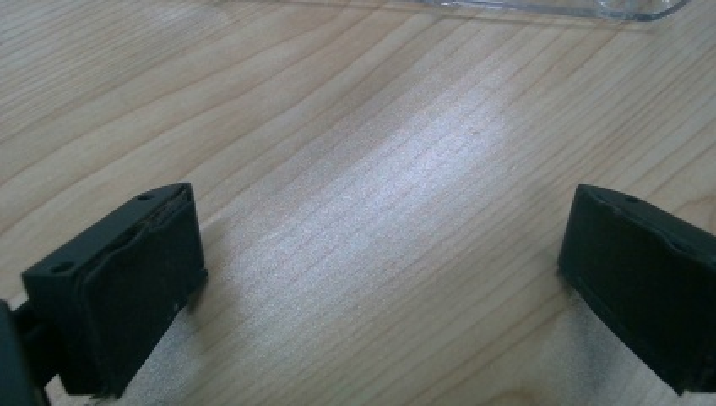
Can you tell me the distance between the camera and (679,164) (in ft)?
0.360

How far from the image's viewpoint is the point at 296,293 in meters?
0.094

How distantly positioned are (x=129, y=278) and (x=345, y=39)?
0.101 metres

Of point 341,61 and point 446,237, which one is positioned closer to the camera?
point 446,237

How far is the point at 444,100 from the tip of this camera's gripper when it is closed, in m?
0.040

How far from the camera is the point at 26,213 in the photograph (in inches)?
3.95

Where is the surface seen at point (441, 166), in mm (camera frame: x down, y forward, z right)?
(-11, 108, 25)

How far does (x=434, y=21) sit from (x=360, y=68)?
35 millimetres

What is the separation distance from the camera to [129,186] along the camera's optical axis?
104mm

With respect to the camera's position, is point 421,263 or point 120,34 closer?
point 421,263

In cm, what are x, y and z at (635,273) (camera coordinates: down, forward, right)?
(1.3, 6.7, 5.1)

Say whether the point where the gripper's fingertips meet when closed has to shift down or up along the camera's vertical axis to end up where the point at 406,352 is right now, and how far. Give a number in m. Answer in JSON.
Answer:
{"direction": "down", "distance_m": 0.034}

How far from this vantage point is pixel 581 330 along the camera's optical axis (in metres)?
0.091

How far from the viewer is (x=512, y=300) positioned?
0.094m

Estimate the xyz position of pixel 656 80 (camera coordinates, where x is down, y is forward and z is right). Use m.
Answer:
(-0.041, 0.122, 0.100)

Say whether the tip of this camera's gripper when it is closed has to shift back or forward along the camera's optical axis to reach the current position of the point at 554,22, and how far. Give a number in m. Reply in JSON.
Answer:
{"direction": "forward", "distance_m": 0.020}

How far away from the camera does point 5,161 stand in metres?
0.107

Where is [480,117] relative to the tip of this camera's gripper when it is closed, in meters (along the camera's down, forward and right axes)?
(-0.029, 0.004, 0.029)

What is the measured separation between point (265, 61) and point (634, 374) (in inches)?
5.35

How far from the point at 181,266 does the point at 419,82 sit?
0.293ft

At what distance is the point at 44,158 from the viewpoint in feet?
0.352

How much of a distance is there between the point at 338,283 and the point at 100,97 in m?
0.097

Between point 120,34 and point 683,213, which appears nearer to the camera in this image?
point 683,213

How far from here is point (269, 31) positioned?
0.420 feet

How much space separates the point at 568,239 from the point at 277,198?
74mm
